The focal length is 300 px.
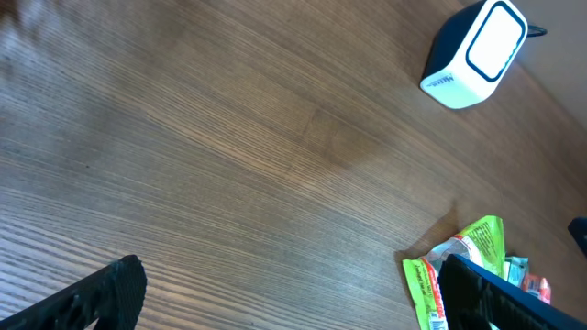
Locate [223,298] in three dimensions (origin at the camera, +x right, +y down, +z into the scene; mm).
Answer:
(-74, 138, 310)

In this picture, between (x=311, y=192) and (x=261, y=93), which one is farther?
(x=311, y=192)

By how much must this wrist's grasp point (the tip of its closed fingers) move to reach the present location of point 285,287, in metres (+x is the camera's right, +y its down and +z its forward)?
(-0.009, 0.105, 0.244)

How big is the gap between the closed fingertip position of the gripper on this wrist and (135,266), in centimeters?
4.8

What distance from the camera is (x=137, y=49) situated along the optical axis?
276mm

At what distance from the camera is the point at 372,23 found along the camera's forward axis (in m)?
0.393

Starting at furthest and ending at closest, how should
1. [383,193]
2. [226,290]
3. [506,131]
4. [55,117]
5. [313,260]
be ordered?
[506,131] → [383,193] → [313,260] → [226,290] → [55,117]

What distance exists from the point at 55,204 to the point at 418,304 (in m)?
0.442

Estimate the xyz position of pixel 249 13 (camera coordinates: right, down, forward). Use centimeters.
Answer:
(-4.9, -16.6, 32.2)

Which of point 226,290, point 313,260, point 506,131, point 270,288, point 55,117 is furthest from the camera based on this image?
point 506,131

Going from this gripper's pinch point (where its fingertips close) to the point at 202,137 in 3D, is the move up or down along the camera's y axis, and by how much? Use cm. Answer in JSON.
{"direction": "up", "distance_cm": 6.3}

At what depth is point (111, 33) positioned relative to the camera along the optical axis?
10.52 inches

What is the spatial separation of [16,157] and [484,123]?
602mm

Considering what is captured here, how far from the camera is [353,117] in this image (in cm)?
37.9

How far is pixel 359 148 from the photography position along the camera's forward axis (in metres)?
0.383

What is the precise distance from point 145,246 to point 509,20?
49.9cm

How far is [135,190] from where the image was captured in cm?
27.5

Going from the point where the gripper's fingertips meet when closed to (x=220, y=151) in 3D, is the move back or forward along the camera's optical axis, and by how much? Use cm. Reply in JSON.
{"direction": "forward", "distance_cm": 21.3}

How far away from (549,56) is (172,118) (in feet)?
2.001

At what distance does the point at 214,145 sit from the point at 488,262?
40.6 centimetres

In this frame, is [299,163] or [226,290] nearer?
[226,290]

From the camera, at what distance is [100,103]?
0.263m

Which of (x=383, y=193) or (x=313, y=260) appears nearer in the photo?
(x=313, y=260)

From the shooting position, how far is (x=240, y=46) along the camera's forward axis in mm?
318

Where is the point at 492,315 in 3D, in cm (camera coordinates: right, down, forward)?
(4.8, 3.7, 7.2)

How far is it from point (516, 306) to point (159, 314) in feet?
0.998

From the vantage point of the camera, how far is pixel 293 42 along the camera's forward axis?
1.129 feet
